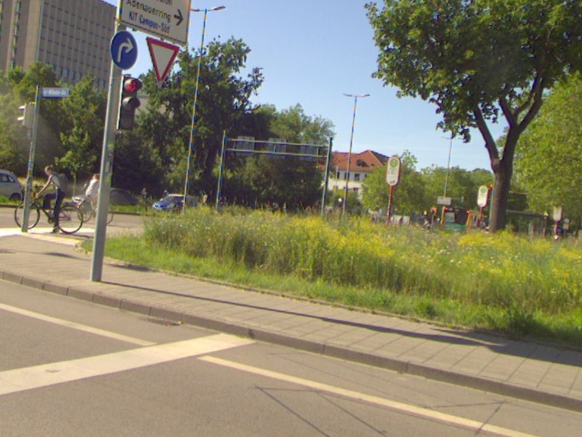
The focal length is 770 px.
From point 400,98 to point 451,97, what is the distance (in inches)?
136

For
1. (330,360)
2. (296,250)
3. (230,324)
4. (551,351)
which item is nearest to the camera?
(330,360)

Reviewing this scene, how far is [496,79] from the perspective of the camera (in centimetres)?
2584

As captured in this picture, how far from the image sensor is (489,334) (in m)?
11.5

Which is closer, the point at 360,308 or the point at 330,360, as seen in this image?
the point at 330,360

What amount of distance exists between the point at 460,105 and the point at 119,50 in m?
15.8

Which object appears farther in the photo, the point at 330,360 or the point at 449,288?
the point at 449,288

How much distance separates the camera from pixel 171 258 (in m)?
15.1

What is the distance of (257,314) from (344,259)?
3.83 metres

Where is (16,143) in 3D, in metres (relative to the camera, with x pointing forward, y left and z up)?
(65.02, 24.11, 6.36)

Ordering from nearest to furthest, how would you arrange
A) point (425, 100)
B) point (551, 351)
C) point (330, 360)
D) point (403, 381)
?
point (403, 381) → point (330, 360) → point (551, 351) → point (425, 100)

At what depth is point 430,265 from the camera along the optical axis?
1406 centimetres

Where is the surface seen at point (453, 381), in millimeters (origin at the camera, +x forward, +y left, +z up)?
(8735, -1726, -1706)

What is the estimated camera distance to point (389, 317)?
39.4ft

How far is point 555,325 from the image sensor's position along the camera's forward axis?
1190 cm

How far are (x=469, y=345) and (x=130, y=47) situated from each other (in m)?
6.52

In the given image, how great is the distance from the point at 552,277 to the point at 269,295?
15.2 ft

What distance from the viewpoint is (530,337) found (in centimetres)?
1144

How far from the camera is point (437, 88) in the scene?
26710mm

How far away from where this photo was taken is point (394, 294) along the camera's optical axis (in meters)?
13.4

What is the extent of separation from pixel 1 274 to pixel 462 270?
26.1 feet

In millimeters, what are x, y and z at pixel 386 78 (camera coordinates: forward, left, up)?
(26543, -3104, 4524)

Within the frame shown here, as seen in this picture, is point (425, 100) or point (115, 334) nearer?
point (115, 334)
